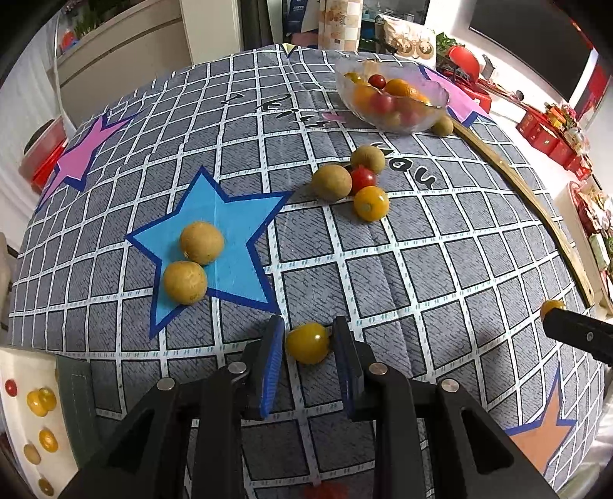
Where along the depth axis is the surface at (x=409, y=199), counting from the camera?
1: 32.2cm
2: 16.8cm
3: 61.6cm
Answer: 2
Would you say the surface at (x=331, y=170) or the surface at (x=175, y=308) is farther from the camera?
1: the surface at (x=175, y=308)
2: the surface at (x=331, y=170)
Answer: 2
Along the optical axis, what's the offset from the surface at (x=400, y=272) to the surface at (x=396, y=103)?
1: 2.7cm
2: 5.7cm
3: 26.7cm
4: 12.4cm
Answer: 1
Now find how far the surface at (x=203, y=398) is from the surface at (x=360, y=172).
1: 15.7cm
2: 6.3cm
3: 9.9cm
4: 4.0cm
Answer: 1
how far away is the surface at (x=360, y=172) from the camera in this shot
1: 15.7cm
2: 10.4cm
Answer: 1
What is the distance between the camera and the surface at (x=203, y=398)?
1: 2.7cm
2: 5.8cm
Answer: 2
